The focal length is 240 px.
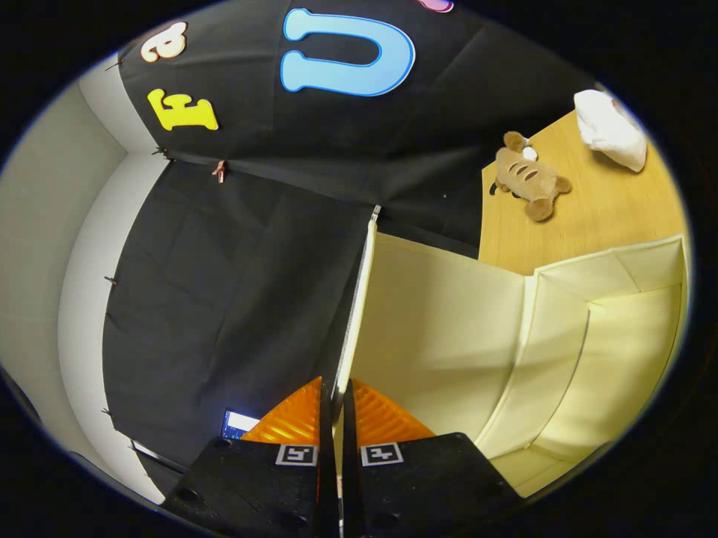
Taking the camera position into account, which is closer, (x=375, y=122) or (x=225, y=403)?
(x=375, y=122)

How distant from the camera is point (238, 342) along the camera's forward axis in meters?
0.77

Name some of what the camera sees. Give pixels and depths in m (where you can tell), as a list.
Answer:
- brown plush toy (530, 180): 0.348 m
- grey wall (41, 223)
- wooden tabletop (601, 209)

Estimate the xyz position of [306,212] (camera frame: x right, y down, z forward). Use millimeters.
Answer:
(-203, -256, 926)

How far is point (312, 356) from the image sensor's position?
80.2 centimetres

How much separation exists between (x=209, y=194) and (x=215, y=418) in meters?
1.12

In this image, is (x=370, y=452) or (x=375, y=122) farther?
(x=375, y=122)

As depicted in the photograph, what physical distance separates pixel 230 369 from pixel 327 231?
709 mm

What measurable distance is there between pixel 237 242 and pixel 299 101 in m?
0.64

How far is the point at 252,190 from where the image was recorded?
0.94 m

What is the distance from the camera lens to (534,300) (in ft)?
0.69

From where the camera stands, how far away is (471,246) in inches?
37.00

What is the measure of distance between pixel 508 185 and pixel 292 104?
24.92 inches

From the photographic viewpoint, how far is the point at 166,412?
0.64 meters

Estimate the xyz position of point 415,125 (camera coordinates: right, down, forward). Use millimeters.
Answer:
(170, -472, 574)

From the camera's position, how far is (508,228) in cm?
49.0

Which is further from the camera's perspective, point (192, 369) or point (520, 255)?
point (192, 369)

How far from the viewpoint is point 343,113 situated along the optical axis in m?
0.57
